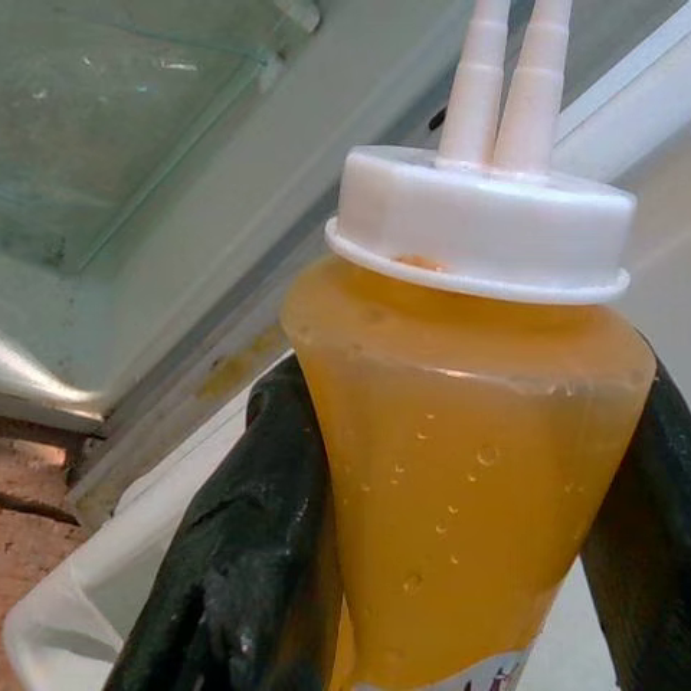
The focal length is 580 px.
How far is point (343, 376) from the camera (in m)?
0.06
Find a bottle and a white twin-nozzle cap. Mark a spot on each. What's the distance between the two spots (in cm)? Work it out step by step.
Bottle: at (478, 385), depth ≈ 5.9 cm
White twin-nozzle cap: at (472, 216), depth ≈ 5.8 cm
Gap across the image ≈ 1.7 cm
Depth gap = 5.9 - 5.8 = 0.1 cm
Distance = sqrt(gap across the image^2 + depth gap^2) = sqrt(1.7^2 + 0.1^2) = 1.7 cm
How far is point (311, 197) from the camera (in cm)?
24.4
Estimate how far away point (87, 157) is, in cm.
29.1
